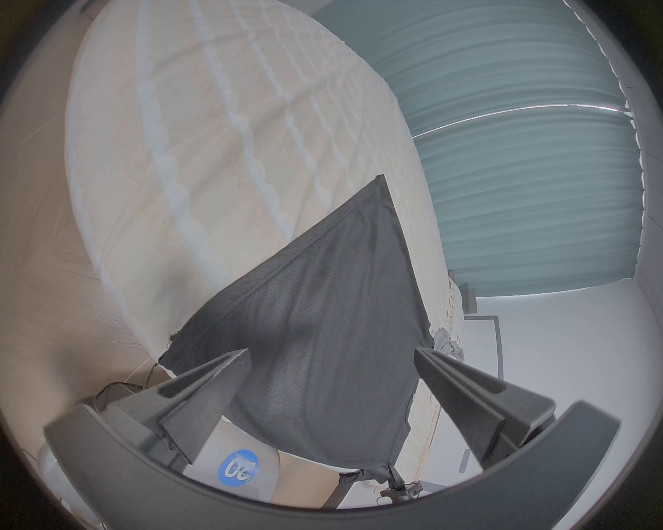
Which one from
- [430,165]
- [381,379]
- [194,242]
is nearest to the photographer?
[194,242]

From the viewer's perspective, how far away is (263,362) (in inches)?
5.32

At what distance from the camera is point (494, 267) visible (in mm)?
1407

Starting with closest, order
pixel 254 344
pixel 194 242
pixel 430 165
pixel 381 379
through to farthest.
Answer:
pixel 194 242, pixel 254 344, pixel 381 379, pixel 430 165

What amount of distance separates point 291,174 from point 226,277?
0.125 meters

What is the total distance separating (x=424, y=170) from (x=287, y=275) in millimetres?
1620

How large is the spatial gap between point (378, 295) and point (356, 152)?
25.9 cm

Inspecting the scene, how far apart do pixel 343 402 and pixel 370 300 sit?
155 mm

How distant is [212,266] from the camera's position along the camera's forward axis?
114 millimetres

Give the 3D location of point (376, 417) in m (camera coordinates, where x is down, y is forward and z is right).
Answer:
(0.300, 0.281, 0.091)

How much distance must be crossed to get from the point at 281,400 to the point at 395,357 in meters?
0.283

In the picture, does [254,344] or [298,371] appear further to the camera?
[298,371]

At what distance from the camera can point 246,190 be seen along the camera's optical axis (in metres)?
0.137

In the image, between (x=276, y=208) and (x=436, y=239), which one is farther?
(x=436, y=239)

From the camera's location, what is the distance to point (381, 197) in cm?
33.7

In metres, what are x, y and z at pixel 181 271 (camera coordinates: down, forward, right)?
(0.004, 0.097, -0.098)

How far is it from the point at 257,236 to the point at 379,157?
38.0 centimetres

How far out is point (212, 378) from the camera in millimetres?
58

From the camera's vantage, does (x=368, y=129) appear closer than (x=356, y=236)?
No

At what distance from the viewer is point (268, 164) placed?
15.5 cm

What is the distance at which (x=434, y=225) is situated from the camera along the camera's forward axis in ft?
3.328

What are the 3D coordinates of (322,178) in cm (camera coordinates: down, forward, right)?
(-11.0, 21.4, -1.0)

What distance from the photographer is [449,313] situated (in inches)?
45.68
